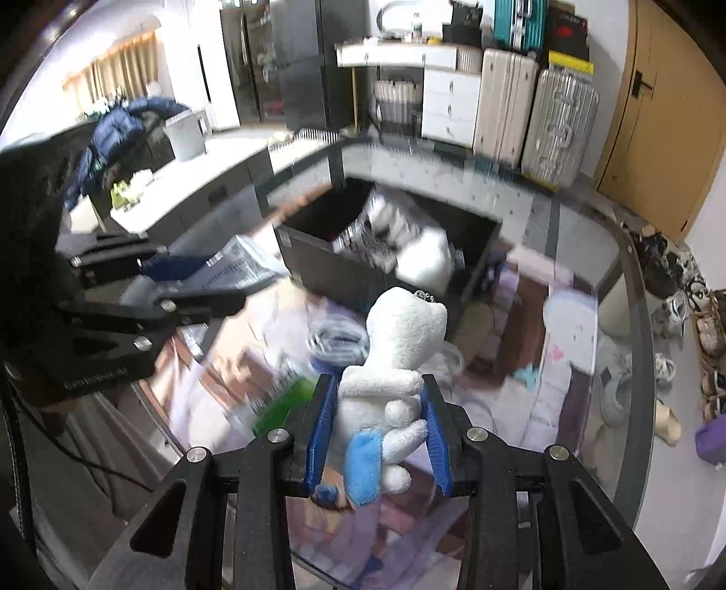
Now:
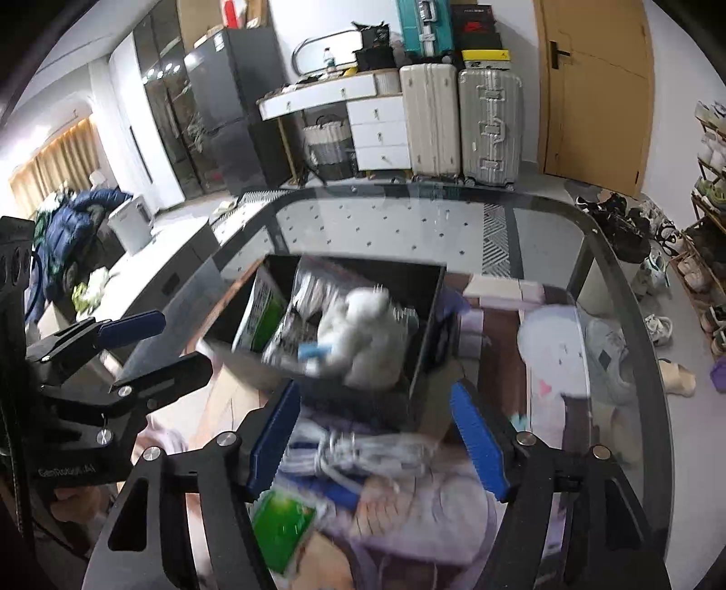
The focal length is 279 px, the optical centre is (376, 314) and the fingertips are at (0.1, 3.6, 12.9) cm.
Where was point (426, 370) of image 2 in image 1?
[472, 294]
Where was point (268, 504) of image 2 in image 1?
[297, 387]
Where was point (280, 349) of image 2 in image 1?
[348, 249]
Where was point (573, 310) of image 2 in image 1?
[594, 303]
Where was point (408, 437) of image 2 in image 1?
[446, 343]
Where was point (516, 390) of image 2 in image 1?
[535, 344]
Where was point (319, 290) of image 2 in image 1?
[390, 214]
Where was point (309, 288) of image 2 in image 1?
[381, 210]
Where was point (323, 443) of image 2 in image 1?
[364, 339]
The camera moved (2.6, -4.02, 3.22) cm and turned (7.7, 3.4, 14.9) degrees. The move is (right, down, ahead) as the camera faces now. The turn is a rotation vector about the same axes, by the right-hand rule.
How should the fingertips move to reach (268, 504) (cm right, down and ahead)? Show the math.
In image 1: (297, 387)
Lens distortion: too large to triangulate
Estimated depth: about 15.7 cm
Right of the camera: about -7.8 cm
Down from the camera: about 13.8 cm
From the fingertips = (right, down, depth) - fingertips = (-7.8, 13.8, 15.7) - (0.1, 3.6, 12.9) = (-7.9, 10.2, 2.8) cm
Would the fingertips close on that exact spot? no
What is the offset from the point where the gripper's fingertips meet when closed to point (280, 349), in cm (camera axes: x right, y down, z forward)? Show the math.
In image 1: (348, 249)
Lens distortion: small
Without the rotation = (348, 249) rotated by (-7.7, -3.4, -14.9) degrees = (321, 298)
Shift in y = 298 - 349 = -51 px
Pixels from centre = 298 - 314 = -16 px
Depth = (focal length * move down - pixels from centre * move ahead) / shift = (279 * (-4.02) - (-16) * 3.22) / (-51) = (-1121.58 - (-51.52)) / (-51) = -1070.06 / (-51) = 21.0 cm
Right of the camera: about -7.6 cm
Down from the camera: about 2.8 cm
From the fingertips = (right, down, depth) - fingertips = (-7.6, 2.8, 21.0) - (0.1, 3.6, 12.9) = (-7.7, -0.8, 8.1) cm
Would the fingertips close on that exact spot? no
